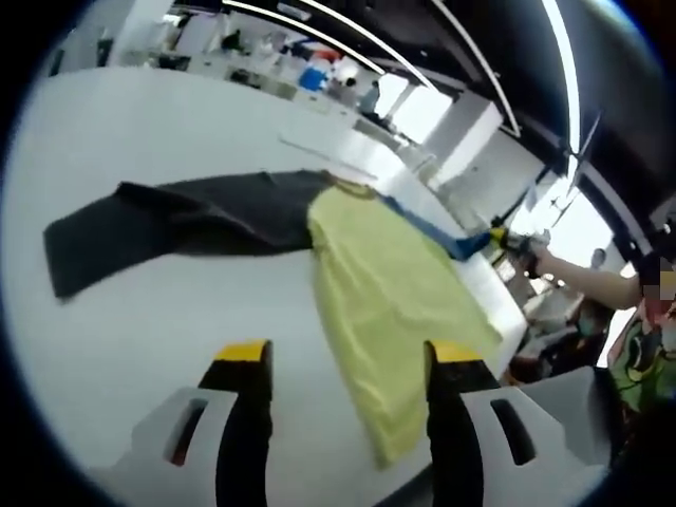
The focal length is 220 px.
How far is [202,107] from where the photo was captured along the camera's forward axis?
1.186 feet

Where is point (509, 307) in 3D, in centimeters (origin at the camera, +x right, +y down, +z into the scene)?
(49.9, 18.1, 54.0)

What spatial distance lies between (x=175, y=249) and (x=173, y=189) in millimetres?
80

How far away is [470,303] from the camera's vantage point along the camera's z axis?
383 mm

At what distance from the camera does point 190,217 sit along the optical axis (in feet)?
0.49

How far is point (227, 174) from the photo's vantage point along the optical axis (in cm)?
24.9

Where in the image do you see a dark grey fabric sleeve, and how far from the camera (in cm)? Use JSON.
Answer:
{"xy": [179, 222], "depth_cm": 15.2}

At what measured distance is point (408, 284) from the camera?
0.30 m

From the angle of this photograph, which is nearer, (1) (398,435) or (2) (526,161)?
(1) (398,435)

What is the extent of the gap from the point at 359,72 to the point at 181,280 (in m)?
6.77

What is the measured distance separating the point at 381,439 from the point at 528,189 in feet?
3.62

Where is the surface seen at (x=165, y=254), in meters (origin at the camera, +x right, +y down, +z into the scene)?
(-0.148, 0.004, 0.139)

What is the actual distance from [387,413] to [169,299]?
193mm

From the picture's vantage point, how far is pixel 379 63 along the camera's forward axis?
15.119 ft

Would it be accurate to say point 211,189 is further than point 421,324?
No

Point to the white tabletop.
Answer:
(137, 136)

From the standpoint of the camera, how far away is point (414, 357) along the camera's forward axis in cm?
21.3

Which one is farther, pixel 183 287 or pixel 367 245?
pixel 367 245

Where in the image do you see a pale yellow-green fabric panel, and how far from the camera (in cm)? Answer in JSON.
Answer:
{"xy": [386, 285], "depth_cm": 27.1}

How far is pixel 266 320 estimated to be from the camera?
6.32 inches
